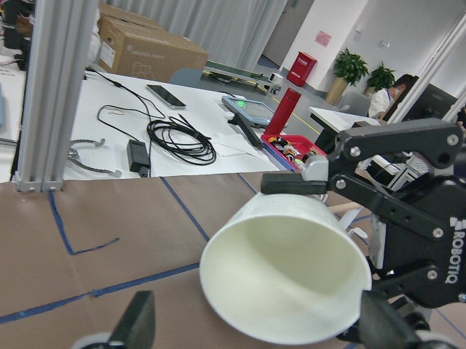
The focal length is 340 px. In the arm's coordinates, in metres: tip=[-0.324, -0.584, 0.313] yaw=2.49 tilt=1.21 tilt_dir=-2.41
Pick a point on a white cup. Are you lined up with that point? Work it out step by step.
White cup: pixel (285, 276)
Going straight down, the gripper lands: below the image
Error right in the image ≈ 0.060 m
Error up in the image ≈ 0.089 m
Image right, in the arm's axes = (cos(yaw), sin(yaw)) = (cos(2.49), sin(2.49)) = (-0.795, 0.606)
Image up, in the arm's axes = (-sin(yaw), cos(yaw)) = (-0.606, -0.795)
Move = error right × image right + error up × image up = 0.060 × (-0.795, 0.606) + 0.089 × (-0.606, -0.795) = (-0.102, -0.034) m
New position = tip + move = (-0.324, -0.584) + (-0.102, -0.034) = (-0.426, -0.618) m
Length of the move = √((-0.102)² + (-0.034)²) = 0.108 m
Lined up (within 0.02 m)? 0.108 ≥ 0.02, so no
